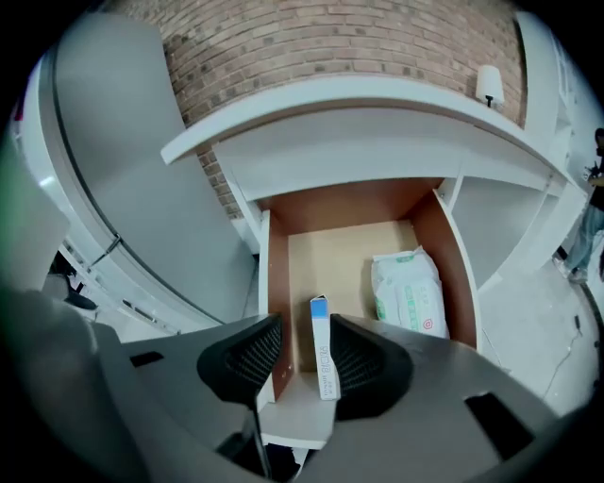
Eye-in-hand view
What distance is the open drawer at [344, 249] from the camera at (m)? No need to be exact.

0.29 meters

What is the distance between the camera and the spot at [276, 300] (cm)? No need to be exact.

21 centimeters

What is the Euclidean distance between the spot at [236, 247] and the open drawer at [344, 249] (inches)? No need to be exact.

29 inches

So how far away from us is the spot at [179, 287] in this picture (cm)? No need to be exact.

40 centimeters

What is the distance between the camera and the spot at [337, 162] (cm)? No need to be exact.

14 centimeters

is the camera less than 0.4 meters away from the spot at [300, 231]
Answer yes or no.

Yes

